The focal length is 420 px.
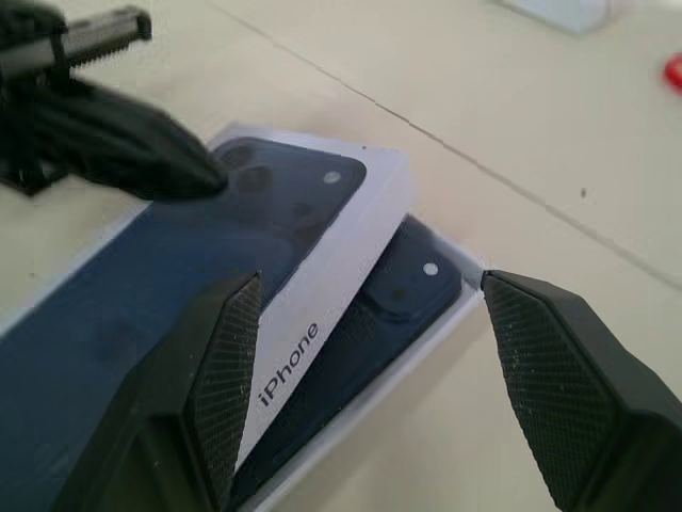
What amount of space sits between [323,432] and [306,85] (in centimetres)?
26.4

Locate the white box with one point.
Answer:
(453, 312)

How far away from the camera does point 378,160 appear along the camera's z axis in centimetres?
18.1

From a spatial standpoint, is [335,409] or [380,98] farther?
[380,98]

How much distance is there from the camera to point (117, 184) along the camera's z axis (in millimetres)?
157

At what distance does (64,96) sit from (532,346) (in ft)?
0.561

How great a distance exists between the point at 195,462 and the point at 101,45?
172 mm

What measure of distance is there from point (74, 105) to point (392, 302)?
0.140m

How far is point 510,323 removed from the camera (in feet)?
0.289

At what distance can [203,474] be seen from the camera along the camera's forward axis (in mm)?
63

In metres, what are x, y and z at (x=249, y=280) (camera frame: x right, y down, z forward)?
(-0.019, 0.005, 0.093)

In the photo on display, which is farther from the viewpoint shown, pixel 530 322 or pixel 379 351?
pixel 379 351

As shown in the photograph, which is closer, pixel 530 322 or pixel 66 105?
pixel 530 322

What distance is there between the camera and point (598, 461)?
60 mm

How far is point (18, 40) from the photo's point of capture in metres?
0.141

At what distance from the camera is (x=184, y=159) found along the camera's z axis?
14.9cm

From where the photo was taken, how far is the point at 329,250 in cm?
15.4

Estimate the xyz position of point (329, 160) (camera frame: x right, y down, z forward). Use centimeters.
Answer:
(-0.3, -4.2, 18.8)
